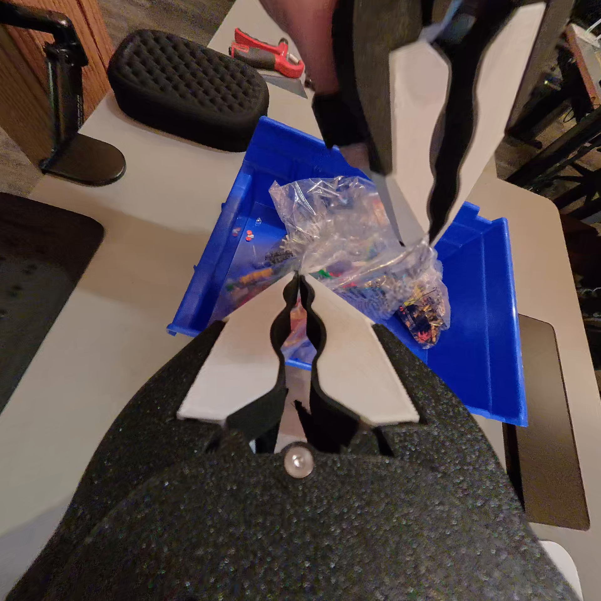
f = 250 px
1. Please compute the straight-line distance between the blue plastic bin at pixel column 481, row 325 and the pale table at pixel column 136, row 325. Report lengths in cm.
My estimate is 34.8 centimetres.
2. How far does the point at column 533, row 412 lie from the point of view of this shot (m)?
The depth is 0.328 metres.
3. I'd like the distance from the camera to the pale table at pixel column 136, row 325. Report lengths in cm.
The pale table at pixel column 136, row 325 sits about 24.8 centimetres away.
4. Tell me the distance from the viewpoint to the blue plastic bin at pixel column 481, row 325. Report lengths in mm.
260 millimetres.
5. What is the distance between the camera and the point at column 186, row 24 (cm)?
About 172.7 centimetres.
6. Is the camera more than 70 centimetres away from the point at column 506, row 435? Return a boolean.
False
